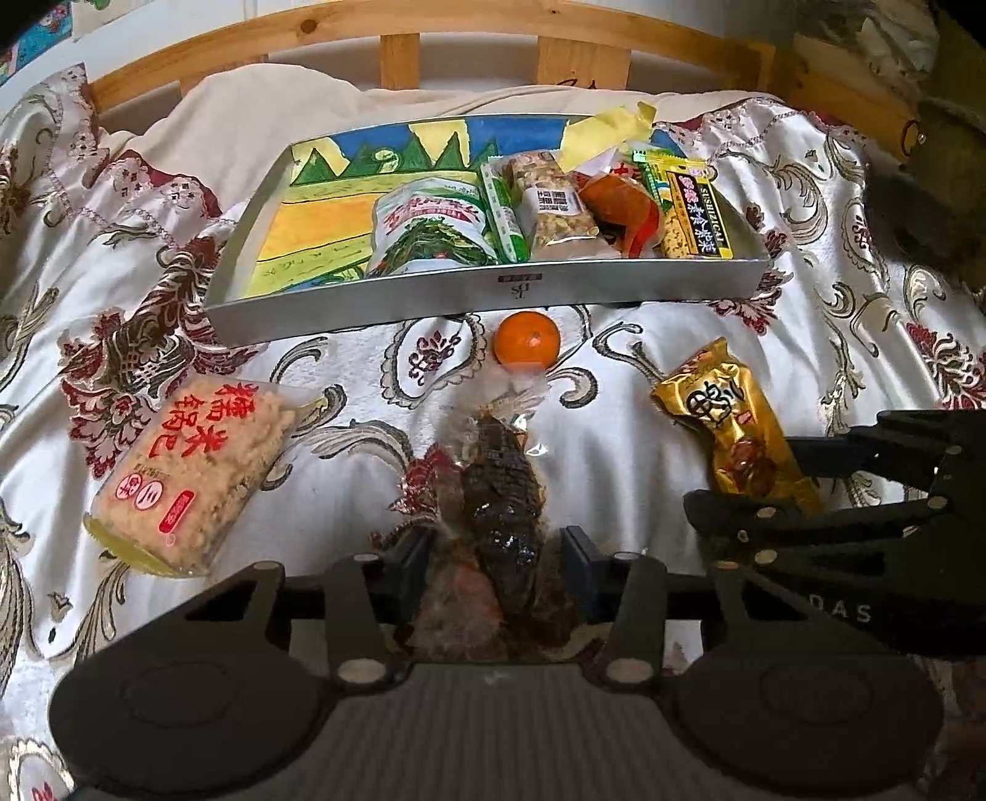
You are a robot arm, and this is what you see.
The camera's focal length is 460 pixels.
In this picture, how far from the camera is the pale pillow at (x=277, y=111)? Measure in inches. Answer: It's roughly 13.9 in from the lens.
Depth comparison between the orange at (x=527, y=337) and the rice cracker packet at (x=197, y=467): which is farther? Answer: The orange lies farther out.
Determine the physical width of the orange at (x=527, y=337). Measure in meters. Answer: Best guess: 0.036 m.
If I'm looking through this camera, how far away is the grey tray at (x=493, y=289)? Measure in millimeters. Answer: I'd say 243 mm.
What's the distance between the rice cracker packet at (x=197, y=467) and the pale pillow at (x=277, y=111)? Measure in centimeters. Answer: About 41.2 cm, straight-line.
